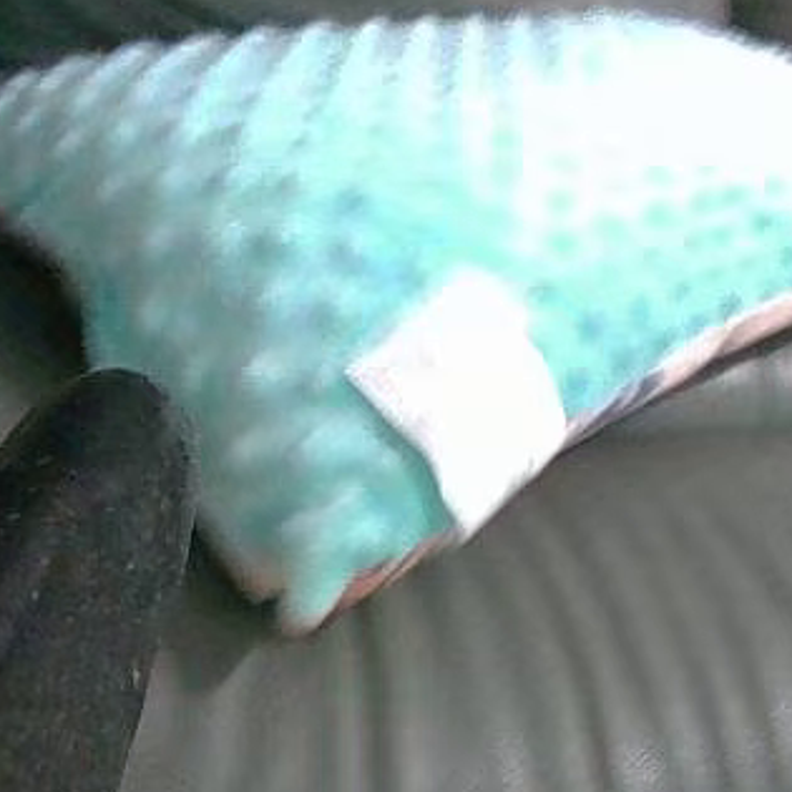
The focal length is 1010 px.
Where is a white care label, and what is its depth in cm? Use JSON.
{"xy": [461, 378], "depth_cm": 26.6}
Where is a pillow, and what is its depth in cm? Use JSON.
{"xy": [411, 252], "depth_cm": 28.4}
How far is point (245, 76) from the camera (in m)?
0.330
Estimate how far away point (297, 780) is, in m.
0.242
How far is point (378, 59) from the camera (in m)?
0.362
